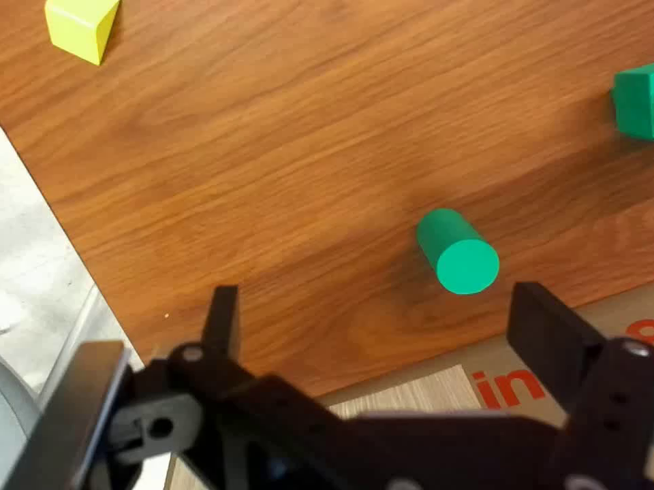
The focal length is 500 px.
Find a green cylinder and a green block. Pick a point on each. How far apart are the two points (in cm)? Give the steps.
Green cylinder: at (460, 254), depth ≈ 25.2 cm
Green block: at (639, 84), depth ≈ 22.2 cm
Gap in the image plane ≈ 10.3 cm
Depth gap = 25.2 − 22.2 = 3.0 cm
Total distance = √(gap in the image plane² + depth gap²) = √(10.3² + 3.0²) = 10.7 cm
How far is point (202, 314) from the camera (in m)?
0.334
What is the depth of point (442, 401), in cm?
31.2
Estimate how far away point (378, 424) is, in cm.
9.6
